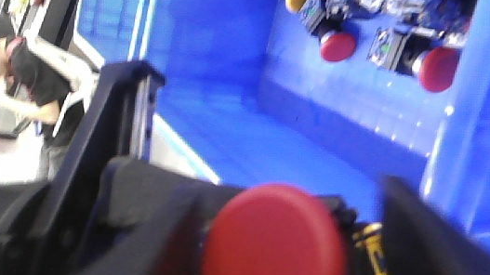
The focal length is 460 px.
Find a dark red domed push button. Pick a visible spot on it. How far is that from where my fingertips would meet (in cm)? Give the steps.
Where the fingertips would meet: at (292, 215), depth ≈ 11.7 cm
Dark red domed push button: at (274, 263), depth ≈ 10.6 cm
Forward = object depth − fingertip depth = 10.6 − 11.7 = -1.1 cm
Right of the fingertips ≈ -0.4 cm
Down from the fingertips ≈ 0.8 cm
Distance = √(forward² + right² + down²) = √((-1.1)² + (-0.4)² + 0.8²) = 1.4 cm
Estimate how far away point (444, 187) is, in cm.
18.9
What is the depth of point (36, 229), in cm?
13.6
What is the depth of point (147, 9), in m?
0.524
